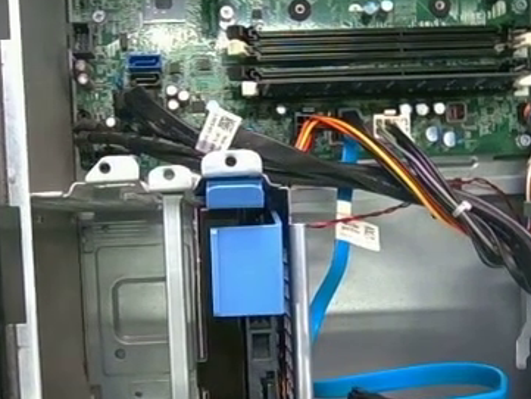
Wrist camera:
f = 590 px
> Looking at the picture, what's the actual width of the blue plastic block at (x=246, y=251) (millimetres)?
21 mm
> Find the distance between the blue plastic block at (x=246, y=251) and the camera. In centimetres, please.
17.0 cm
